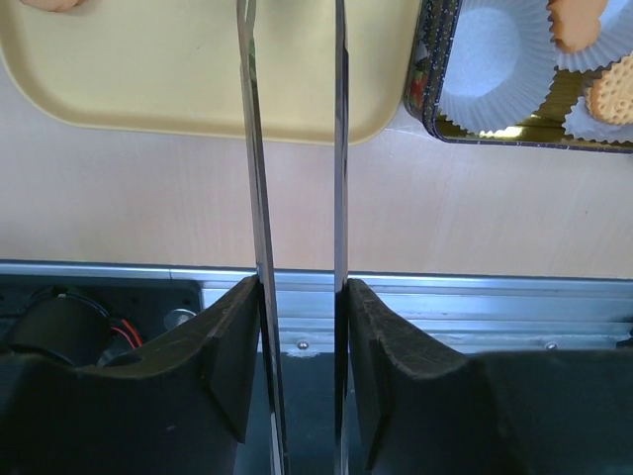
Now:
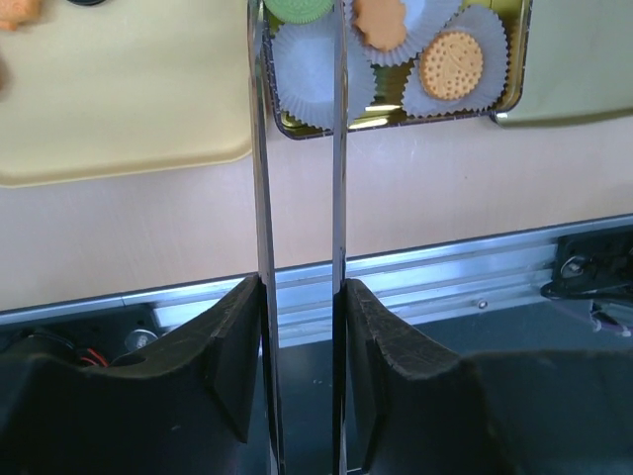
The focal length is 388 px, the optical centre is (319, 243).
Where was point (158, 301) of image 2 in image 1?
[209, 281]
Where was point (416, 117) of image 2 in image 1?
[575, 138]
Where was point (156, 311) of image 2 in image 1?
[204, 291]
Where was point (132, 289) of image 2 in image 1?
[183, 263]
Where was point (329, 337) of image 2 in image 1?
hidden
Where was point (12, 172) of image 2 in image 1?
[78, 105]
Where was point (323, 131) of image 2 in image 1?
[467, 134]
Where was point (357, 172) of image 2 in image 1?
[472, 184]
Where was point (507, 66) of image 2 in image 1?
out of view
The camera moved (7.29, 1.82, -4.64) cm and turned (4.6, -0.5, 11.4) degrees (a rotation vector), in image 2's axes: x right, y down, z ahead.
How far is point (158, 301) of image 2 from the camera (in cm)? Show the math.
Match in image 1: (209, 281)
Lens distortion: small
With the camera's turn undone = (209, 281) rotated by (-4.6, 0.5, -11.4) degrees = (224, 333)
Disparity in x = 224 − 158 = 66 px
Pixels from centre = 224 − 319 = -95 px
Depth = (focal length × move right − pixels from centre × move ahead) ÷ disparity = (388 × 7.29 − (-95) × (-4.64)) ÷ 66 = (2828.52 − 440.8) ÷ 66 = 2387.72 ÷ 66 = 36.2 cm
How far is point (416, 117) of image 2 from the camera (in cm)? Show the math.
Match in image 1: (575, 138)
Lens distortion: small
With the camera's turn undone = (575, 138) rotated by (-4.6, 0.5, -11.4) degrees = (551, 123)
Disparity in x = 551 − 416 = 135 px
Pixels from centre = 551 − 319 = 232 px
Depth = (focal length × move right − pixels from centre × move ahead) ÷ disparity = (388 × 7.29 − 232 × (-4.64)) ÷ 135 = (2828.52 − (-1076.48)) ÷ 135 = 3905 ÷ 135 = 28.9 cm
